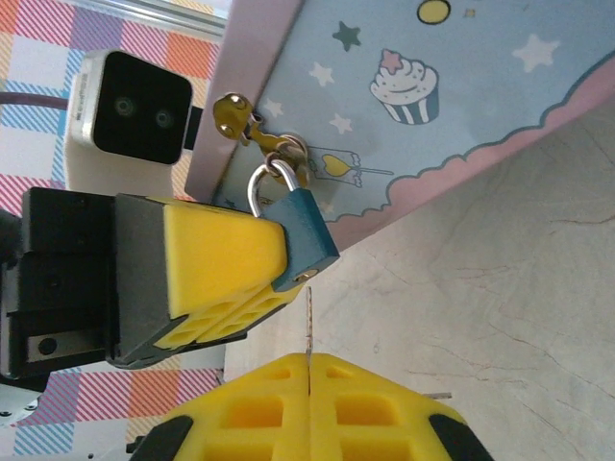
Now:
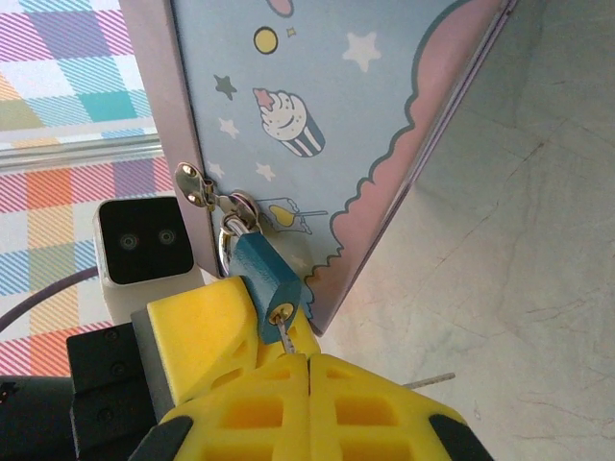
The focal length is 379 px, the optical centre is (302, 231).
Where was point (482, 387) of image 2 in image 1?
[390, 326]
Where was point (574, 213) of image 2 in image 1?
[532, 190]
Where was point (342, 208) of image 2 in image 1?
moved
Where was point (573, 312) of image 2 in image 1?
[495, 275]
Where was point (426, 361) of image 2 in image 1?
[346, 296]
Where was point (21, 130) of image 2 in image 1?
out of view
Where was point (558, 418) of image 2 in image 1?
[446, 360]
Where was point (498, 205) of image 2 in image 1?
hidden
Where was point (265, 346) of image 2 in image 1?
moved
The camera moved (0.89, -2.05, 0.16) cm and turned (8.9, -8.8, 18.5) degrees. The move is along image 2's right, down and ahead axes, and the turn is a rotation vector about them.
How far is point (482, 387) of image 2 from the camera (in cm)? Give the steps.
In image 1: (390, 326)
Lens distortion: small
With the camera's turn undone = (390, 326) rotated by (-8.9, 8.8, -18.5) degrees = (498, 351)
Parallax in y = 351 - 387 = -36 px
Pixels from centre = 351 - 231 = 120 px
Depth = (focal length * move down - pixels from centre * move ahead) / parallax = (379 * (-2.05) - 120 * 0.16) / (-36) = (-776.95 - 19.2) / (-36) = -796.15 / (-36) = 22.1 cm
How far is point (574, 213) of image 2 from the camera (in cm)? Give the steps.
In image 1: (532, 190)
Lens distortion: small
With the camera's turn undone = (532, 190) rotated by (-8.9, 8.8, -18.5) degrees = (595, 160)
Parallax in y = 160 - 213 = -53 px
Pixels from centre = 160 - 231 = -71 px
Depth = (focal length * move down - pixels from centre * move ahead) / parallax = (379 * (-2.05) - (-71) * 0.16) / (-53) = (-776.95 - (-11.36)) / (-53) = -765.59 / (-53) = 14.4 cm
